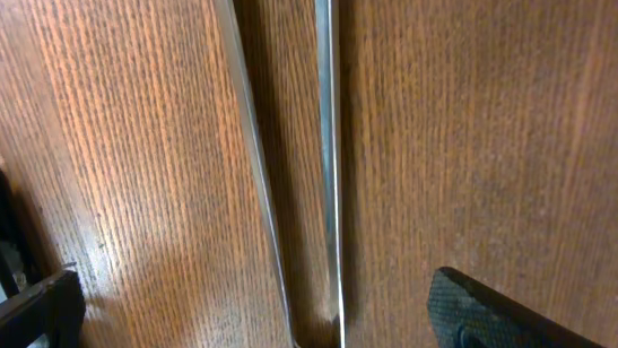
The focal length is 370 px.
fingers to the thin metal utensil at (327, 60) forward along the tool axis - 5.9cm
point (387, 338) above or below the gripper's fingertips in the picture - below
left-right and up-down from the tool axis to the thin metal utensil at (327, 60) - 2.4cm right; 4.7cm up
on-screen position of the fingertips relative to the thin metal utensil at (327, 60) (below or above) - below
